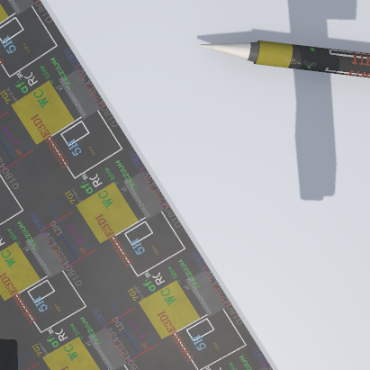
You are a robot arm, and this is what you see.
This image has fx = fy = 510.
> Report fingertip-to-pen @ [314, 59] range.
(A) 10.7 cm (B) 5.2 cm
A
